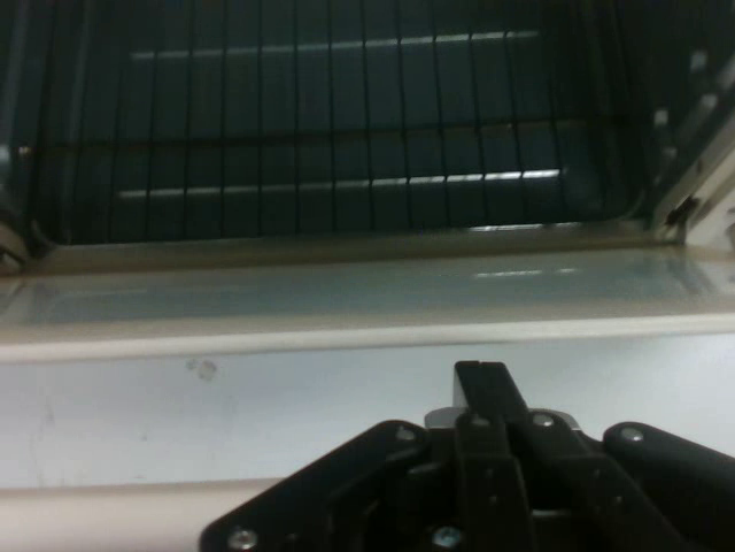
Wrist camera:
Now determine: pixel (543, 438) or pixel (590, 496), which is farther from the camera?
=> Pixel (543, 438).
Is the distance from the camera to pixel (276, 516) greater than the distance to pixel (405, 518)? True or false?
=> False.
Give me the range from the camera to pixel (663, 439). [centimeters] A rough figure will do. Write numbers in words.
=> Thirteen centimetres.
